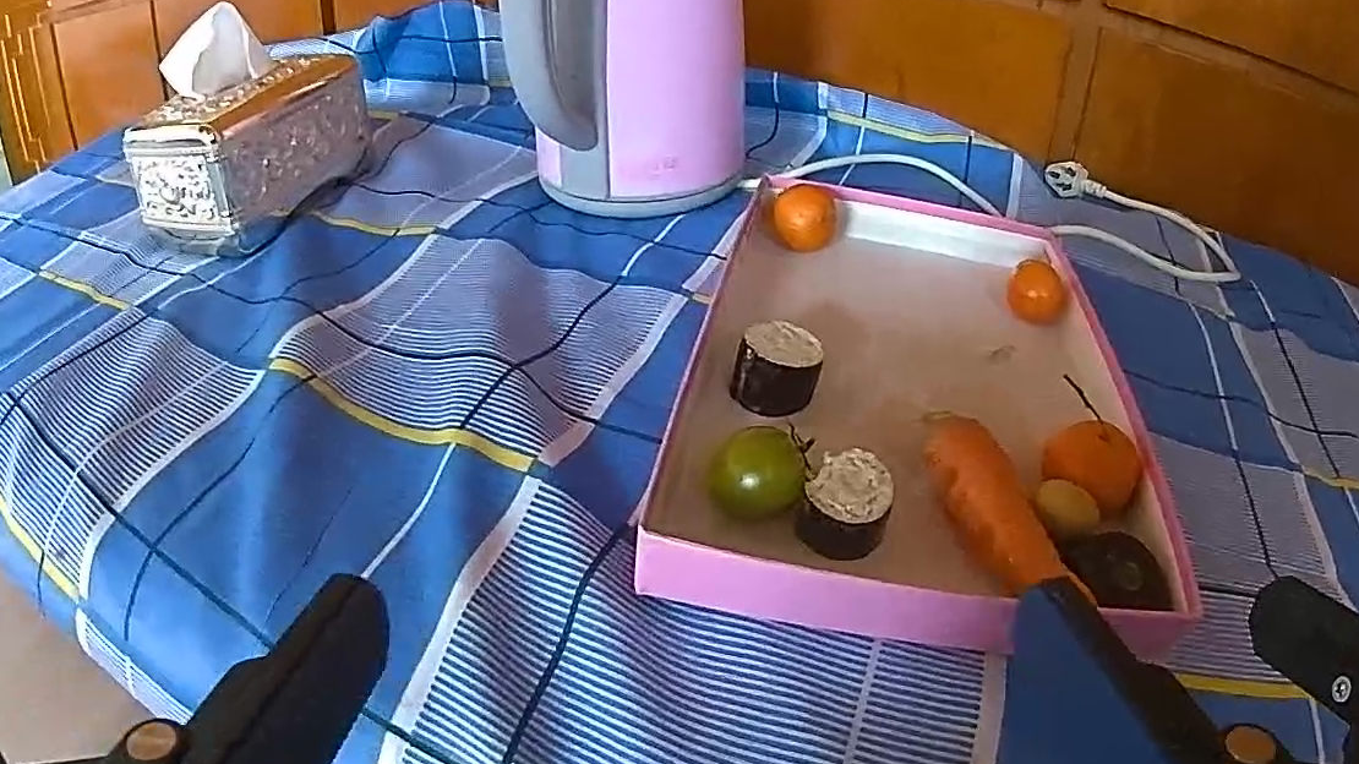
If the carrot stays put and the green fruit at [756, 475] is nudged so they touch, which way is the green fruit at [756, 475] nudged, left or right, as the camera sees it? right
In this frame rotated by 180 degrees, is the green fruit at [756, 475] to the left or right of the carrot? right
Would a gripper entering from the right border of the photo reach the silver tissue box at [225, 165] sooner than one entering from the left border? no
